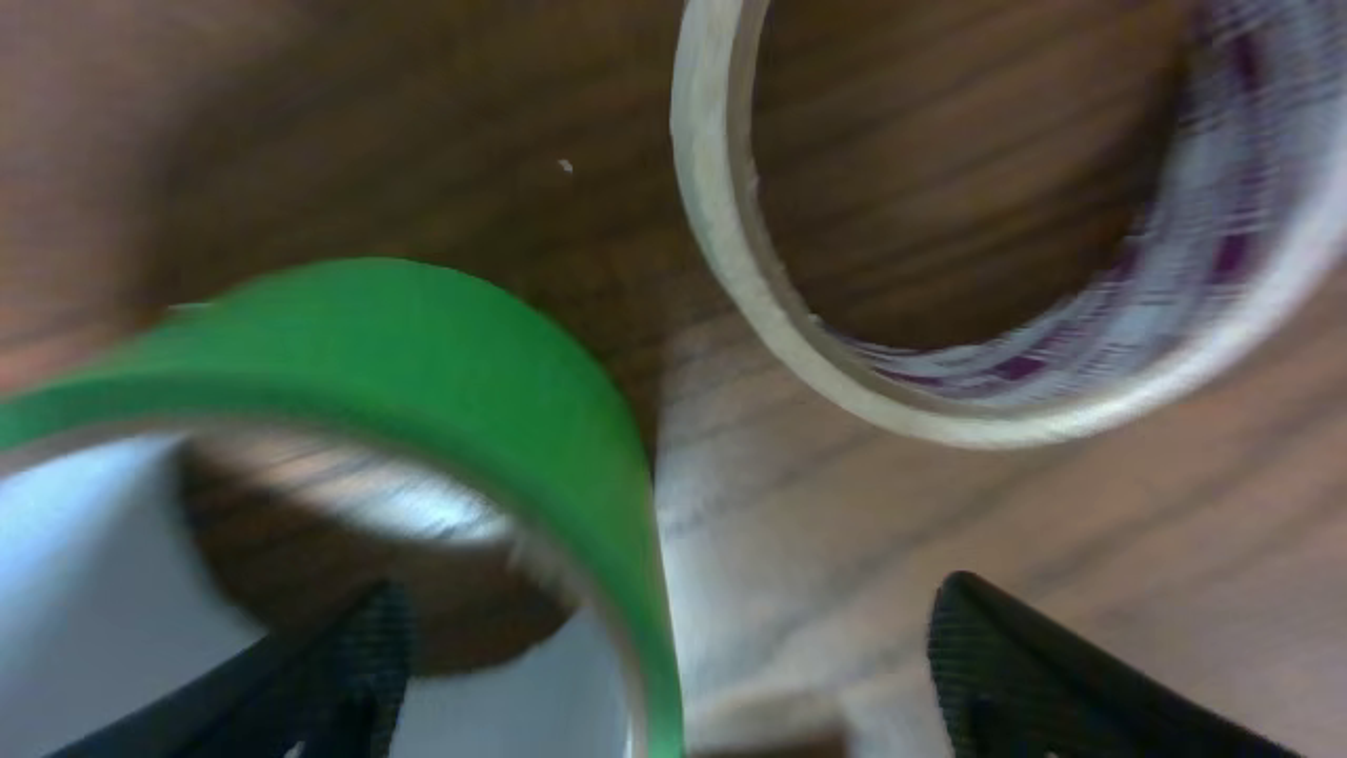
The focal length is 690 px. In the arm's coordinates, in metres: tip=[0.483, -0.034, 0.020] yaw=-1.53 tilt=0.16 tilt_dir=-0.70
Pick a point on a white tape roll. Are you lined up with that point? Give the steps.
White tape roll: at (1232, 249)
Going straight down, the gripper lands at: (666, 626)
Error right in the image ≈ 0.081 m
Error up in the image ≈ 0.050 m
Image right, in the arm's axes = (cos(yaw), sin(yaw)) = (cos(-1.53), sin(-1.53)) = (0.041, -0.999)
Image up, in the arm's axes = (-sin(yaw), cos(yaw)) = (0.999, 0.041)
Move = error right * image right + error up * image up = 0.081 * (0.041, -0.999) + 0.050 * (0.999, 0.041) = (0.053, -0.079) m
New position = tip + move = (0.483, -0.034) + (0.053, -0.079) = (0.536, -0.113) m
Length of the move = sqrt(0.053^2 + (-0.079)^2) = 0.095 m
Lined up (within 0.02 m)? 0.095 >= 0.02, so no
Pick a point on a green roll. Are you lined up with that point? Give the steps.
Green roll: at (386, 354)
Going straight down, the gripper lands at: (666, 626)
Error right in the image ≈ -0.030 m
Error up in the image ≈ 0.042 m
Image right, in the arm's axes = (cos(yaw), sin(yaw)) = (cos(-1.53), sin(-1.53)) = (0.041, -0.999)
Image up, in the arm's axes = (-sin(yaw), cos(yaw)) = (0.999, 0.041)
Move = error right * image right + error up * image up = -0.030 * (0.041, -0.999) + 0.042 * (0.999, 0.041) = (0.041, 0.032) m
New position = tip + move = (0.483, -0.034) + (0.041, 0.032) = (0.524, -0.002) m
Length of the move = sqrt(0.041^2 + 0.032^2) = 0.052 m
Lined up (within 0.02 m)? 0.052 >= 0.02, so no
